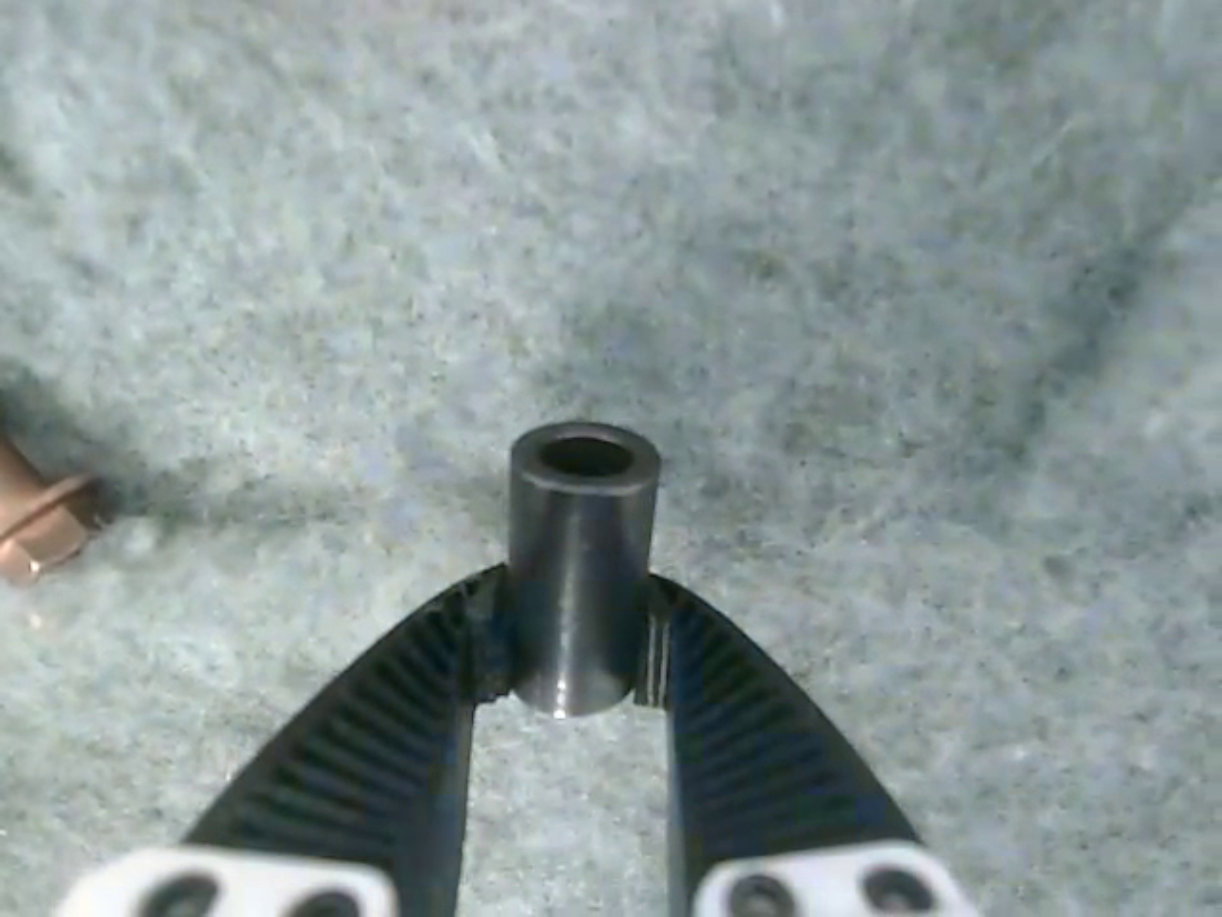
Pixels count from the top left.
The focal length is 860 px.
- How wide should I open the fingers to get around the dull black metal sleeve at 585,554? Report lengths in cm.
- Close to 1.9 cm.
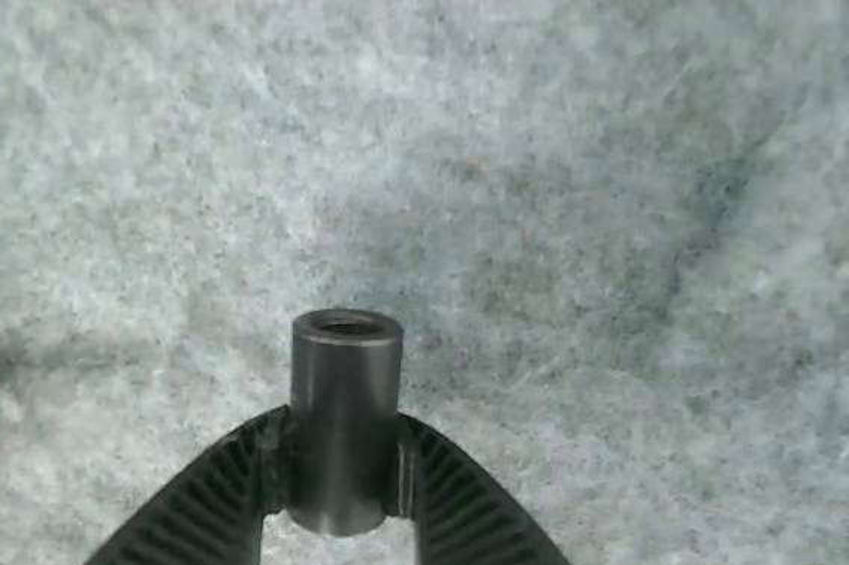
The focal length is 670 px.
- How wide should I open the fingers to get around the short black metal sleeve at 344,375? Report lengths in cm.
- Close to 1.8 cm.
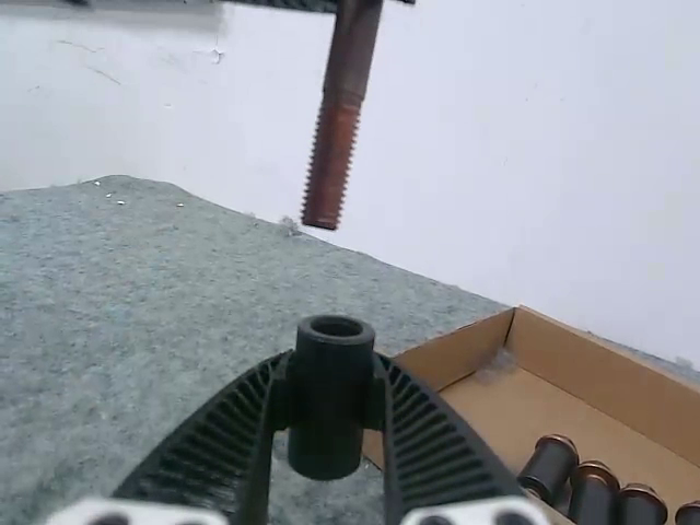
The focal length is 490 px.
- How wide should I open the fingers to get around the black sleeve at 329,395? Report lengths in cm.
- Close to 2.0 cm.
